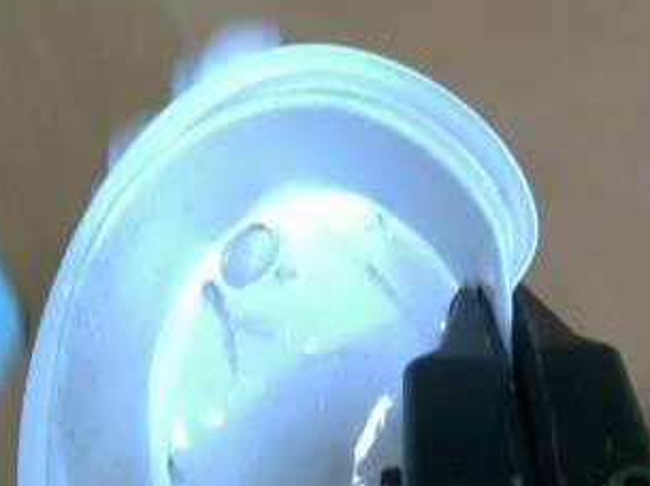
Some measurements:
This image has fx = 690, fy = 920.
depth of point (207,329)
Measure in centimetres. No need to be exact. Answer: 15 cm
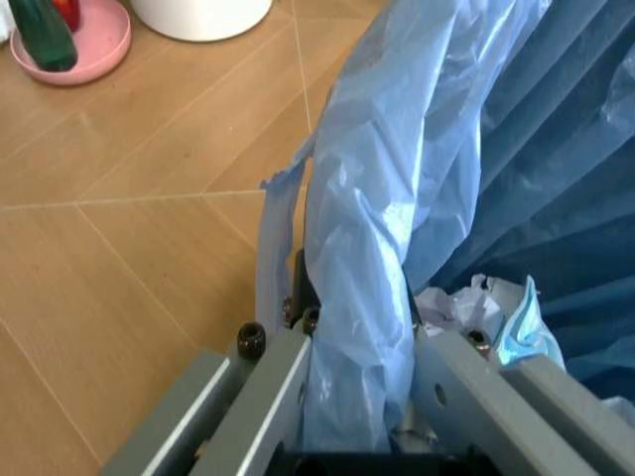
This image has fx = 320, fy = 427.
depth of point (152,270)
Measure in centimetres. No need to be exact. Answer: 46 cm
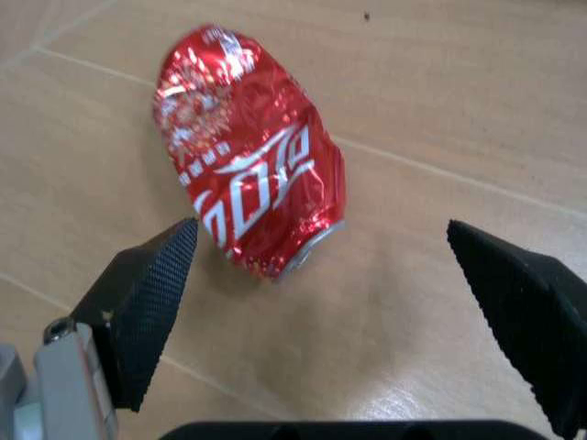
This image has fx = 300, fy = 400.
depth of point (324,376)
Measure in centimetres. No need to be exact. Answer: 17 cm
